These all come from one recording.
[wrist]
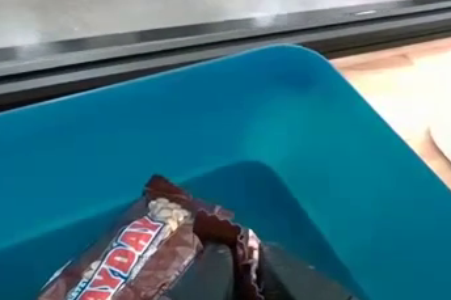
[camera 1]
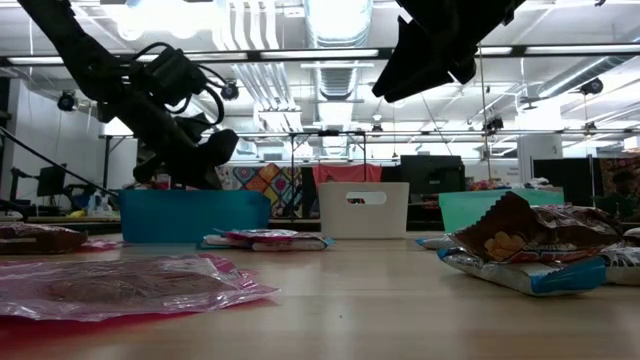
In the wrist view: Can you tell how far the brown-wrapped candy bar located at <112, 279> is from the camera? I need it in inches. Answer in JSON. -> {"result_in": 6.3}
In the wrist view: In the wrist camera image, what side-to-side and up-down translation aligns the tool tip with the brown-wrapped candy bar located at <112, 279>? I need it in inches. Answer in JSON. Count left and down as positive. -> {"left_in": 1.8, "down_in": 1.3}
